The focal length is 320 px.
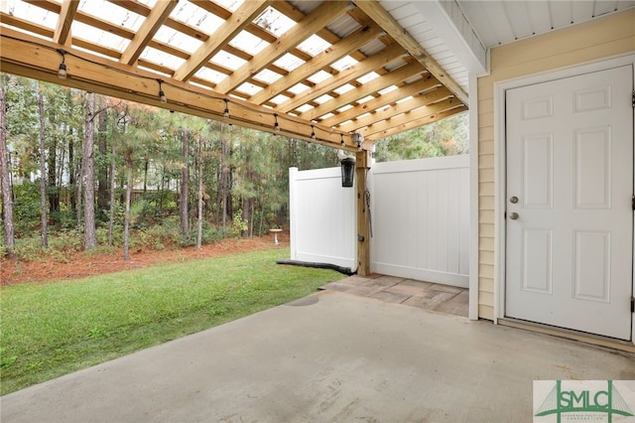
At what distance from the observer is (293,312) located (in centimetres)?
318

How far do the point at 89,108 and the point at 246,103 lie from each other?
506cm

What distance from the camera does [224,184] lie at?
9.35 meters

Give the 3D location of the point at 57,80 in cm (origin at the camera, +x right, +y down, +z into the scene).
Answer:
(-174, -87, 213)

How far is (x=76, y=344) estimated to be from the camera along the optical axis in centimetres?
248

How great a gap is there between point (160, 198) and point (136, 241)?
191 cm

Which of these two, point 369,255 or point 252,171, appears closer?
point 369,255

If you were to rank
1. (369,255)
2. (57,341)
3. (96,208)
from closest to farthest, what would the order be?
1. (57,341)
2. (369,255)
3. (96,208)

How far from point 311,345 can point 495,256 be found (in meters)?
1.78

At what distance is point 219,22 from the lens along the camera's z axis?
7.46ft

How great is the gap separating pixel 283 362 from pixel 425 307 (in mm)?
1757

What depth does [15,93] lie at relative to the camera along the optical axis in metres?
6.64

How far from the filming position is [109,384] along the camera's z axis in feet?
6.19

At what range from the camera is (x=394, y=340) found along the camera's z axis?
249 centimetres

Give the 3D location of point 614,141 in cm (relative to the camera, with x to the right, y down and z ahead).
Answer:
(215, -51, 230)

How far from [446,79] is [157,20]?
263cm

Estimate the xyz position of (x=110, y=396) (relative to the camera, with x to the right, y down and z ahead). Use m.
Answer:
(-1.15, 1.03, 1.77)

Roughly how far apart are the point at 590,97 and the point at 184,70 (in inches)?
126

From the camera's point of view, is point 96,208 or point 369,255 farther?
point 96,208

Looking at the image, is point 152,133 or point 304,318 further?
point 152,133

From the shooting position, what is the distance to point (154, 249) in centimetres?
750

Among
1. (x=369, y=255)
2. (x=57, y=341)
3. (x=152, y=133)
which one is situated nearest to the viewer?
(x=57, y=341)

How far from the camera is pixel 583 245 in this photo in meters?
2.44
